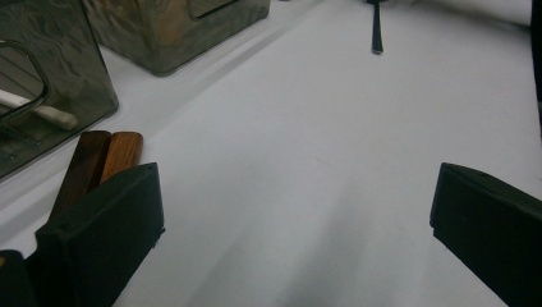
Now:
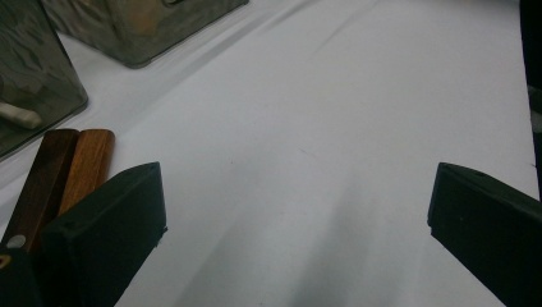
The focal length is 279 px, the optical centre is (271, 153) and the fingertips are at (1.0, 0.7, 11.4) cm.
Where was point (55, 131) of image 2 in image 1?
[90, 132]
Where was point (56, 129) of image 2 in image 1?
[91, 131]
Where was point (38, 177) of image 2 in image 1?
[76, 173]
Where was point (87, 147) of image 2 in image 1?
[119, 148]
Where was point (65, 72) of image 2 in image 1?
[101, 79]
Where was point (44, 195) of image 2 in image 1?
[81, 190]
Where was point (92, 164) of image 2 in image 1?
[124, 164]
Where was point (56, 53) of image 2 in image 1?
[95, 62]
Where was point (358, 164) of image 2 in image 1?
[370, 172]
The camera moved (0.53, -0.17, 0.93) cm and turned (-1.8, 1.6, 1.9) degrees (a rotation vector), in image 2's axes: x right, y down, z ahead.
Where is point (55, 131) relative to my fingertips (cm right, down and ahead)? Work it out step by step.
Same point in image 1: (90, 132)
Lens distortion: small
Without the rotation = (90, 132) rotated by (1.8, -1.6, -1.9) degrees = (77, 129)
Disparity in x = 77 - 55 = 22 px
Pixels from centre = 77 - 271 = -194 px
Depth = (focal length * move right - pixels from centre * move ahead) / disparity = (279 * 0.53 - (-194) * 0.93) / 22 = (147.87 - (-180.42)) / 22 = 328.29 / 22 = 14.9 cm
Right of the camera ~ -11.7 cm
Down from the camera ~ -1.2 cm
From the fingertips = (right, down, depth) - fingertips = (-11.7, -1.2, 14.9) - (1.0, 0.7, 11.4) = (-12.7, -1.9, 3.5) cm
Would closing now pinch that exact spot? no
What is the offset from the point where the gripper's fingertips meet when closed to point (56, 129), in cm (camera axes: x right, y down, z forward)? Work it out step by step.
Same point in image 1: (91, 131)
Lens distortion: small
Without the rotation = (91, 131) rotated by (1.8, -1.6, -1.9) degrees = (78, 128)
Disparity in x = 78 - 56 = 22 px
Pixels from centre = 78 - 271 = -193 px
Depth = (focal length * move right - pixels from centre * move ahead) / disparity = (279 * 0.53 - (-193) * 0.93) / 22 = (147.87 - (-179.49)) / 22 = 327.36 / 22 = 14.9 cm
Right of the camera = (x - centre x) * depth / focal length = (56 - 271) * 14.9 / 279 = -11.5 cm
Down from the camera = (y - centre y) * depth / focal length = (129 - 153) * 14.9 / 279 = -1.3 cm
From the fingertips = (right, down, depth) - fingertips = (-11.5, -1.3, 14.9) - (1.0, 0.7, 11.4) = (-12.5, -2.0, 3.5) cm
Would closing now pinch that exact spot? no
